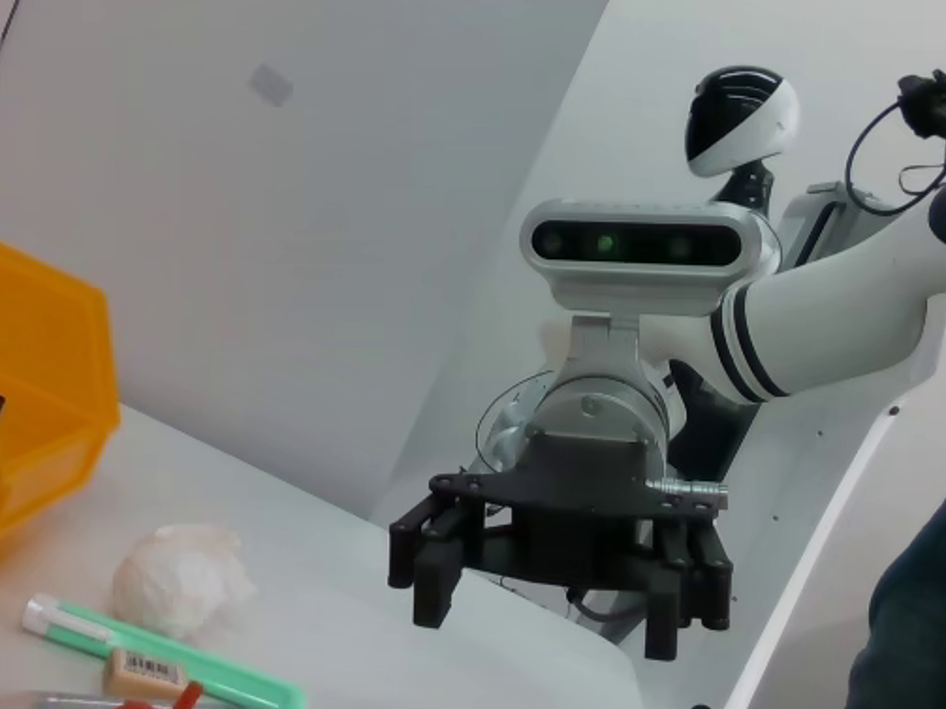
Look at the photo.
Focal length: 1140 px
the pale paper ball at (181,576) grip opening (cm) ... 5
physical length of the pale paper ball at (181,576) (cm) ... 7
